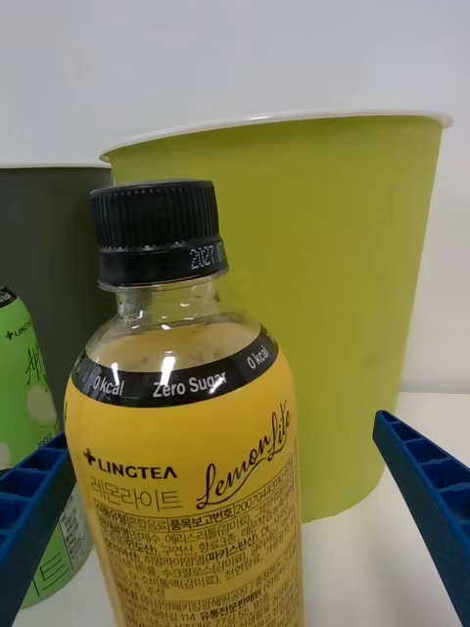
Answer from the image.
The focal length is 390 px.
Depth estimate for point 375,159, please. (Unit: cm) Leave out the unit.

16.2

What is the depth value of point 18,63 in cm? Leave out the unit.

34.7

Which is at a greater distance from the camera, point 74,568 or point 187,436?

point 74,568

